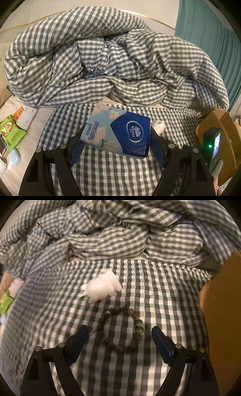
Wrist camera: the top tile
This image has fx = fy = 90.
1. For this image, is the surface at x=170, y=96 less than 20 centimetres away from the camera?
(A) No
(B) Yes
A
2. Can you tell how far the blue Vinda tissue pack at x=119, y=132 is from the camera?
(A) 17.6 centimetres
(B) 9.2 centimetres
B
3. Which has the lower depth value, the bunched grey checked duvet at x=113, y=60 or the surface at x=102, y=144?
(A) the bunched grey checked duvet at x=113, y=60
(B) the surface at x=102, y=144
B
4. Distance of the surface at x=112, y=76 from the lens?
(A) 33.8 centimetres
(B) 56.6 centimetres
A
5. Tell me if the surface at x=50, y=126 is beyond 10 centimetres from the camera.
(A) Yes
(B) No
A
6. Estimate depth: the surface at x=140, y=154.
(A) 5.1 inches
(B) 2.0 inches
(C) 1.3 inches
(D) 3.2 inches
D
